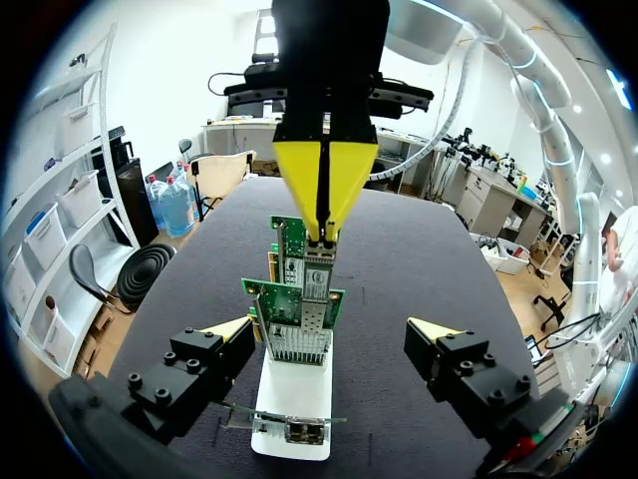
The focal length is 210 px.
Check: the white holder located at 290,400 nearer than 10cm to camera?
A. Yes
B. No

B

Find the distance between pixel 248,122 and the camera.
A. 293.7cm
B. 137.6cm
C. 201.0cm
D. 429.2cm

C

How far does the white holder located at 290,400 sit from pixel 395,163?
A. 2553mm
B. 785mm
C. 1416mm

A

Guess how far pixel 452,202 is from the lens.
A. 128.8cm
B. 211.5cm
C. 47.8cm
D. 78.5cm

B

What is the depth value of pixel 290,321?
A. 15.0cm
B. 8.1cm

A

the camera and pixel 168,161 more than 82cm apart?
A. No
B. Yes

B

